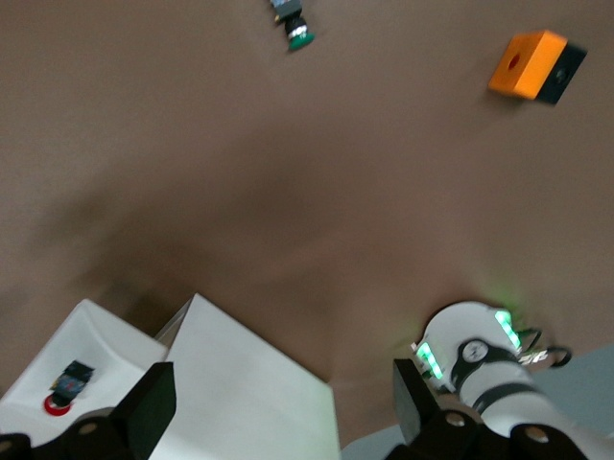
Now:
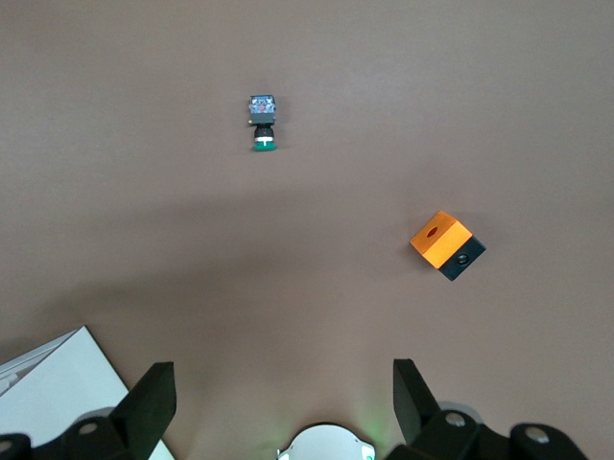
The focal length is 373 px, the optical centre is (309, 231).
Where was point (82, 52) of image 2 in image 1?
[77, 17]
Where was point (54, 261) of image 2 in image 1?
[144, 243]
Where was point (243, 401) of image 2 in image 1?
[365, 310]
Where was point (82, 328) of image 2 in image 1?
[196, 294]
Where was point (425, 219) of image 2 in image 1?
[499, 53]
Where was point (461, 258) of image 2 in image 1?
[559, 75]
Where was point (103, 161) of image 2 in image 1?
[147, 127]
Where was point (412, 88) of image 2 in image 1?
out of view
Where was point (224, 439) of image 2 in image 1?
[360, 350]
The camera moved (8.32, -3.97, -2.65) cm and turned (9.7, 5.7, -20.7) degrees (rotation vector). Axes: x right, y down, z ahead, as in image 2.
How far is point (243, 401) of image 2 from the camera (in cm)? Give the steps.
Same point in image 1: (365, 310)
Lens distortion: small
With the camera's turn undone = (365, 310) rotated by (-9.7, -5.7, 20.7) degrees = (286, 386)
Disparity in x = 286 - 243 = 43 px
Pixels from centre = 286 - 309 = -23 px
Depth = (focal length · move right - pixels from centre · move ahead) / disparity = (373 · 8.32 - (-23) · (-2.65)) / 43 = (3103.36 - 60.95) / 43 = 3042.41 / 43 = 70.8 cm
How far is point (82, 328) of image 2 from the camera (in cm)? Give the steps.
Same point in image 1: (196, 294)
Lens distortion: small
With the camera's turn undone = (196, 294) rotated by (-9.7, -5.7, 20.7) degrees = (122, 309)
Disparity in x = 122 - 82 = 40 px
Pixels from centre = 122 - 309 = -187 px
Depth = (focal length · move right - pixels from centre · move ahead) / disparity = (373 · 8.32 - (-187) · (-2.65)) / 40 = (3103.36 - 495.55) / 40 = 2607.81 / 40 = 65.2 cm
